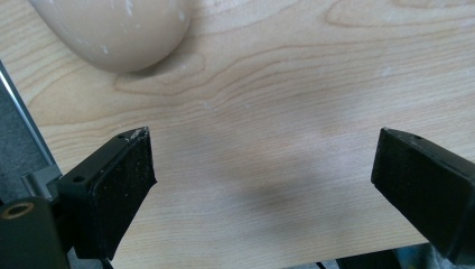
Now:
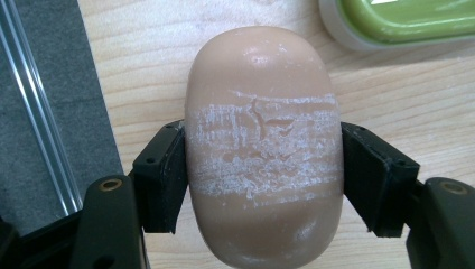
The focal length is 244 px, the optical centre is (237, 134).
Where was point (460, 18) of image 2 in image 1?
out of view
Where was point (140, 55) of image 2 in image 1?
out of view
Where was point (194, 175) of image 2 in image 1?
moved
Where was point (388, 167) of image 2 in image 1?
on the gripper
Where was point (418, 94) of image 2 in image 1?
out of view
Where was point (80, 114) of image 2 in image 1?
hidden
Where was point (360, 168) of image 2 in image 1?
on the gripper
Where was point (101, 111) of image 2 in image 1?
hidden
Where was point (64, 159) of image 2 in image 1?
hidden
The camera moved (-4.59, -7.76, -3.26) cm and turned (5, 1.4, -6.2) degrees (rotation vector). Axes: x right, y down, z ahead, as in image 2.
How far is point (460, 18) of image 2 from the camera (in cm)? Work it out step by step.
In image 1: out of view, so can't triangulate
Depth ~ 8.4 cm
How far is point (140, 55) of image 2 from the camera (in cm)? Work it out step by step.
In image 1: out of view, so can't triangulate
Depth ~ 12.4 cm
